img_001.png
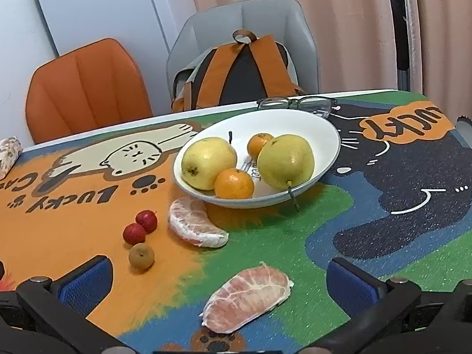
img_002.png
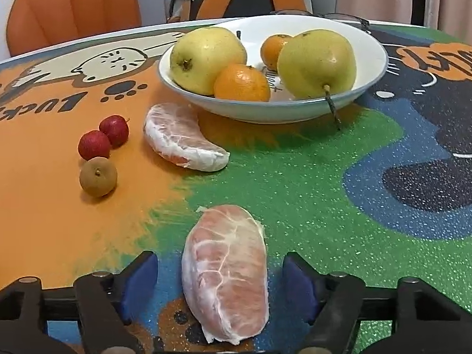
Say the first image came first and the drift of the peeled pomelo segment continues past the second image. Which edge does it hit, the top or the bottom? the top
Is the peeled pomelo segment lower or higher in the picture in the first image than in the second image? lower
